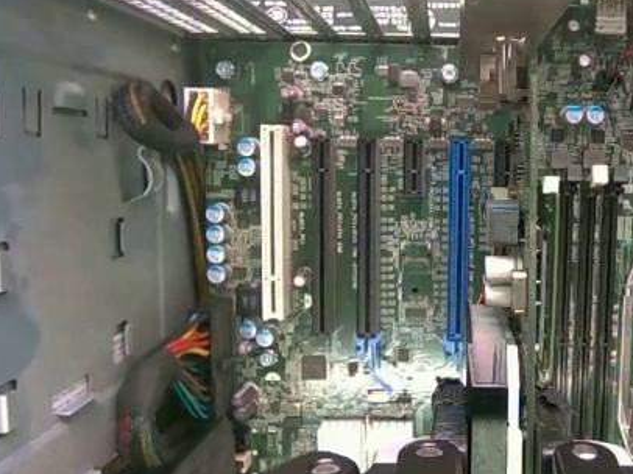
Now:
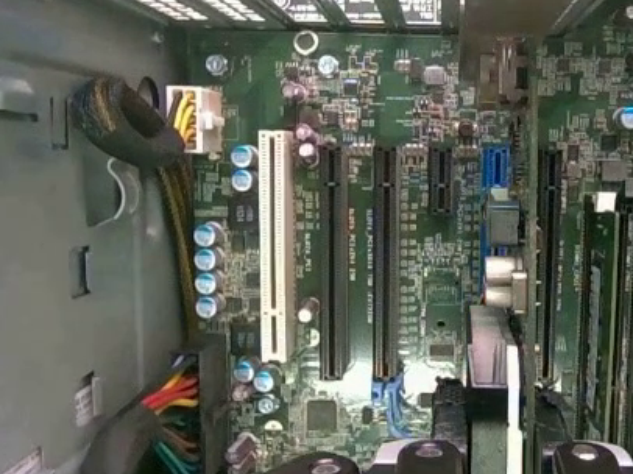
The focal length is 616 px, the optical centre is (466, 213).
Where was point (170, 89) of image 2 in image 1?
[187, 90]
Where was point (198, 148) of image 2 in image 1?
[210, 140]
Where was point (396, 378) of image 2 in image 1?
[377, 334]
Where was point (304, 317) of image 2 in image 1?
[299, 282]
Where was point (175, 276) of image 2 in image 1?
[190, 247]
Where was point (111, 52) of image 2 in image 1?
[140, 60]
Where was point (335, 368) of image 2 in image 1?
[325, 326]
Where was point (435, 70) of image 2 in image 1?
[409, 74]
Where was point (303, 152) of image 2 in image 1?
[298, 143]
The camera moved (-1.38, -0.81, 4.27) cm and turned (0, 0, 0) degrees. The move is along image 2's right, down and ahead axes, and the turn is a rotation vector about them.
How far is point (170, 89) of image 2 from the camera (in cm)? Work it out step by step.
Match in image 1: (187, 90)
Lens distortion: small
Corrected for the turn = (187, 90) rotated by (0, 0, 0) degrees = (187, 90)
Disparity in x = 187 − 170 = 17 px
Pixels from centre = 187 − 466 = -279 px
Depth = (focal length × move right − pixels from centre × move ahead) ÷ disparity = (616 × (-1.38) − (-279) × 4.27) ÷ 17 = (-850.08 − (-1191.33)) ÷ 17 = 341.25 ÷ 17 = 20.1 cm
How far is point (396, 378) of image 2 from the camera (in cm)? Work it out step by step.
Match in image 1: (377, 334)
Lens distortion: small
Corrected for the turn = (377, 334) rotated by (0, 0, 0) degrees = (377, 334)
Disparity in y = 334 − 378 = -44 px
Pixels from centre = 334 − 213 = 121 px
Depth = (focal length × move down − pixels from centre × move ahead) ÷ disparity = (616 × (-0.81) − 121 × 4.27) ÷ (-44) = (-498.96 − 516.67) ÷ (-44) = -1015.63 ÷ (-44) = 23.1 cm
